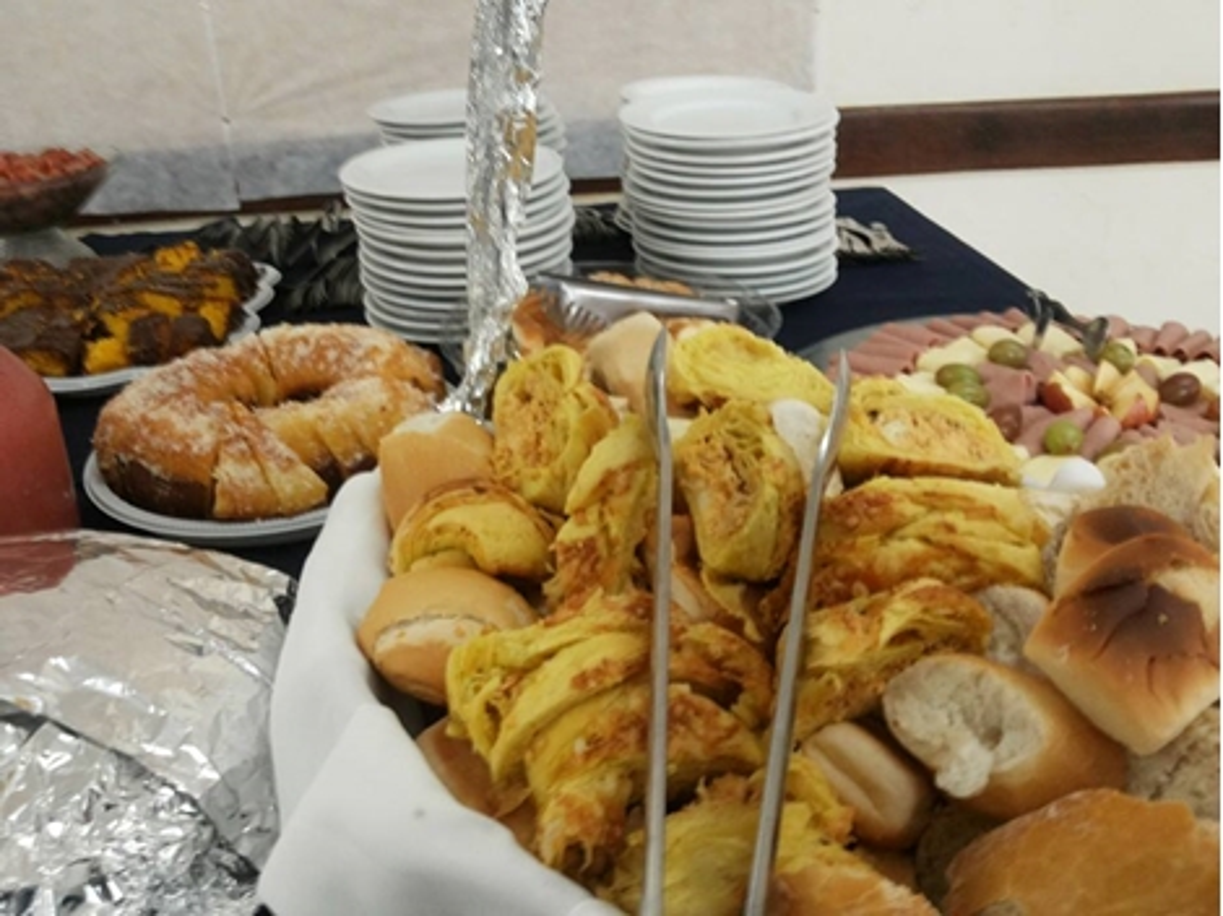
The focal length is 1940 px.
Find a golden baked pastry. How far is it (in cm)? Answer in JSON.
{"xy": [261, 420], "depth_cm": 125.9}
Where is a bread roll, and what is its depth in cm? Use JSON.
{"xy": [997, 735], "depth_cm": 76.2}
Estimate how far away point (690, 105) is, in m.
1.685
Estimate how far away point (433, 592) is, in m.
0.867
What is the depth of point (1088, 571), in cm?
76.7
